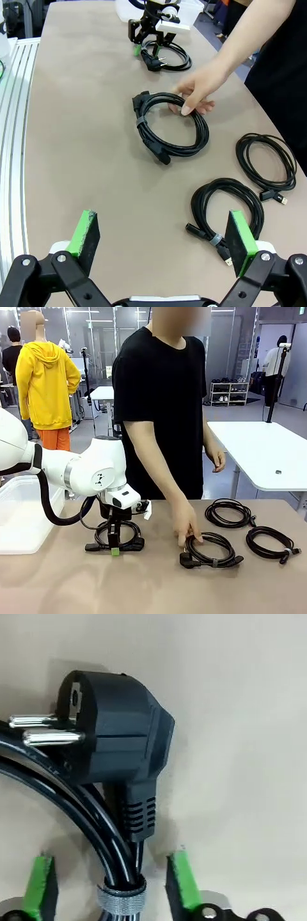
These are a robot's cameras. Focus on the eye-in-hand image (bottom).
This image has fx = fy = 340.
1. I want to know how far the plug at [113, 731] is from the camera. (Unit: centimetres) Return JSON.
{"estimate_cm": 9.6}
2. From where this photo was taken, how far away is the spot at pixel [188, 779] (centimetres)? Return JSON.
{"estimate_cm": 14.5}
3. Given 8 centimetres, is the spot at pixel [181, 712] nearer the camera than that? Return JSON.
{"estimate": false}
